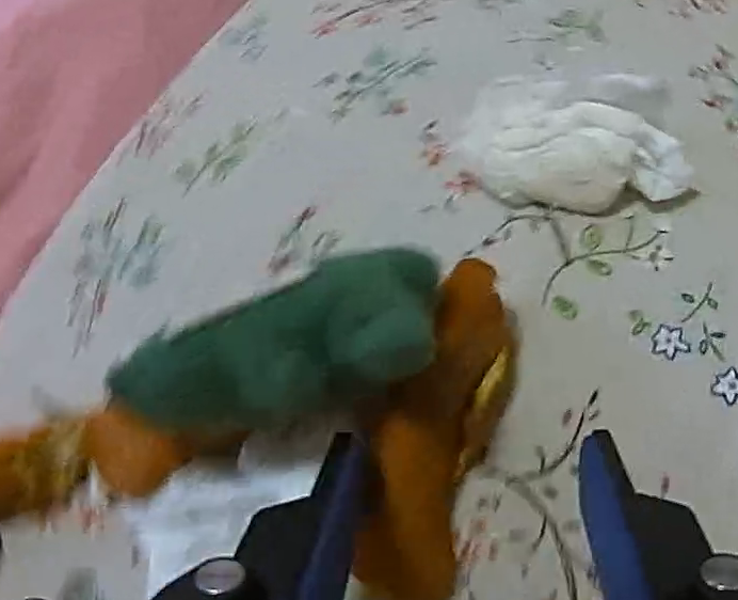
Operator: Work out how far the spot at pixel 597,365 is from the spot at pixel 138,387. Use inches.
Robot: 4.0 inches
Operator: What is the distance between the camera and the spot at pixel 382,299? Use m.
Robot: 0.120 meters
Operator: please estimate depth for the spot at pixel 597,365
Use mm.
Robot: 144 millimeters
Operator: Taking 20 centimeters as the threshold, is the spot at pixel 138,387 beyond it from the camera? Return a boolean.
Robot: False
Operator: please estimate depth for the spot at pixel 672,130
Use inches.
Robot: 6.8 inches
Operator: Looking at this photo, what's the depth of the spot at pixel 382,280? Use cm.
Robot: 12.2 centimeters
